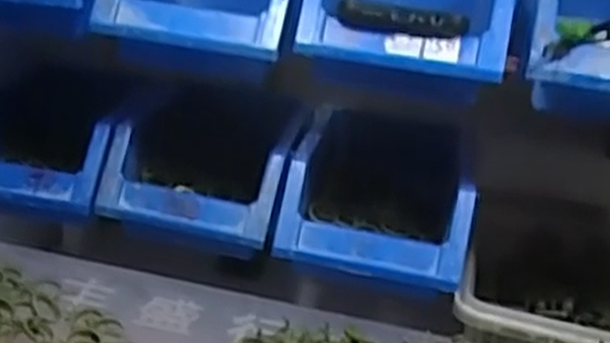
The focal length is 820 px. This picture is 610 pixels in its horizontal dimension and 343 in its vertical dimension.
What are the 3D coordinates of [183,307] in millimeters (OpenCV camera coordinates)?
(-76, 85, 500)

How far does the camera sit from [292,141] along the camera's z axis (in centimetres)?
57.8

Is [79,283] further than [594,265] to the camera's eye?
No

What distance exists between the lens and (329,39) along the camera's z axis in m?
0.488

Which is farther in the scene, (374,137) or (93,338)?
(374,137)

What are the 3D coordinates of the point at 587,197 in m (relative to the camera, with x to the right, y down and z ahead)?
(0.219, 0.021, 0.661)

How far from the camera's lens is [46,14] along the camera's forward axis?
63.3 centimetres

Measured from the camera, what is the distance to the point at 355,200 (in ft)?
2.016

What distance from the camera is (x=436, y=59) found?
1.597 feet

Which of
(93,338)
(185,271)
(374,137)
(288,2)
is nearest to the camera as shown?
(93,338)

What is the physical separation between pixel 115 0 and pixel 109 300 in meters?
0.189

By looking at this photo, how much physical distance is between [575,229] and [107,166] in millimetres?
365

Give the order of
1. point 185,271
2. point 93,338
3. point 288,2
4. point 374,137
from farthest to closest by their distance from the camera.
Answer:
point 185,271
point 374,137
point 288,2
point 93,338

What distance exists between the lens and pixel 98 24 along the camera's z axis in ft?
1.654

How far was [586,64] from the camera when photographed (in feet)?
1.551

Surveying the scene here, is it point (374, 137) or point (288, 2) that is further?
point (374, 137)

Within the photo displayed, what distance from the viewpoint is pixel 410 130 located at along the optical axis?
0.648 metres

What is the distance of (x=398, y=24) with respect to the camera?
482mm

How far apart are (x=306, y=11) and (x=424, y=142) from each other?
7.45 inches

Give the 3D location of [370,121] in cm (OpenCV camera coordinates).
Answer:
(5.0, -3.9, 64.7)

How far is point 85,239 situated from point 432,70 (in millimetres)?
424

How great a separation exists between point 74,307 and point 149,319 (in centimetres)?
4.6

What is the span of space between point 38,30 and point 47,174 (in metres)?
0.140
